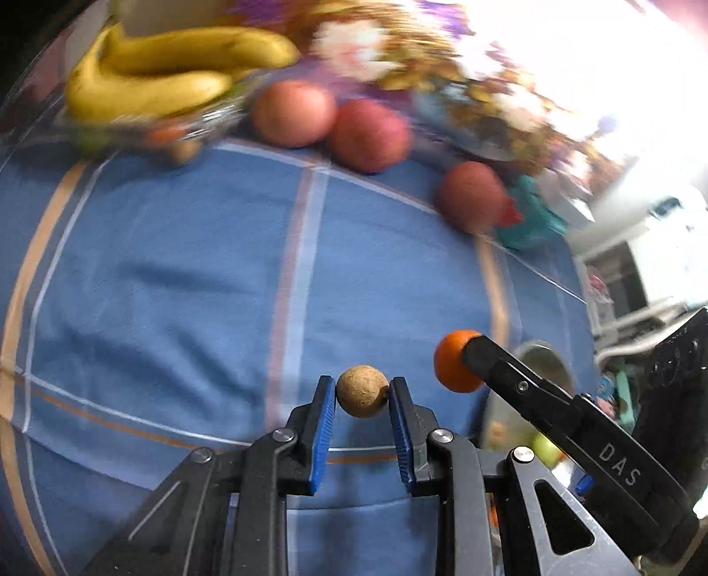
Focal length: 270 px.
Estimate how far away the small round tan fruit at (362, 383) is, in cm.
12.5
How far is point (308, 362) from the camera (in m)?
0.17
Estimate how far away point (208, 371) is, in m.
0.14
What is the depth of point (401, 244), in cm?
23.1
